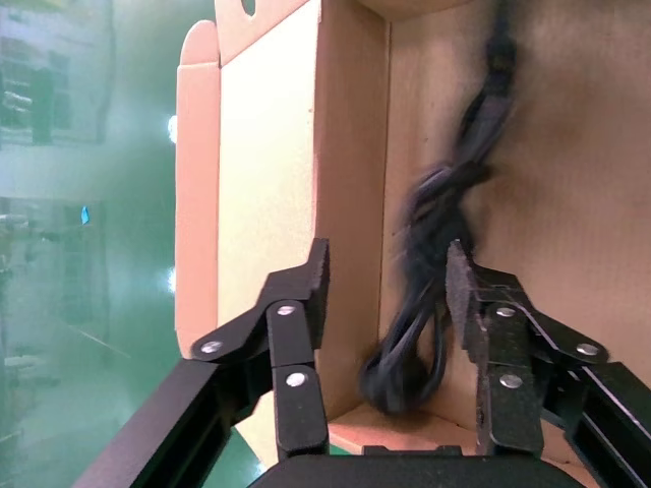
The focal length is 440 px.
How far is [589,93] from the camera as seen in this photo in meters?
0.183

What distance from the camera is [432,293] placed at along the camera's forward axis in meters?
0.216

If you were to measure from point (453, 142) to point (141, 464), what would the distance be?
199mm

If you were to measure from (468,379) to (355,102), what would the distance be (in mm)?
164

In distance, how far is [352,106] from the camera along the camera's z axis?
248mm

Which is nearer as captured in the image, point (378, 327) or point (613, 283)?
point (613, 283)

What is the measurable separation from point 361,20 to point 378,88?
1.46 inches

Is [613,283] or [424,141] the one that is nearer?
[613,283]

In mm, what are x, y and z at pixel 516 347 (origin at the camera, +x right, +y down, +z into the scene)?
(46, 25, 103)

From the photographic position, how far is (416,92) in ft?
0.783

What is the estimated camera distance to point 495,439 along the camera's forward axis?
3.05 inches

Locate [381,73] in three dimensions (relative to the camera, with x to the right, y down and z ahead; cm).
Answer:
(3.3, -9.8, 25.4)

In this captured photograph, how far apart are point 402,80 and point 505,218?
0.096 m

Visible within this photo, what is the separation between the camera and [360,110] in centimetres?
25.1

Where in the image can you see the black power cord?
(440,224)

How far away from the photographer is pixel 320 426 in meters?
0.082

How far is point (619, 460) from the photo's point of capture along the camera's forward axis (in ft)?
0.278
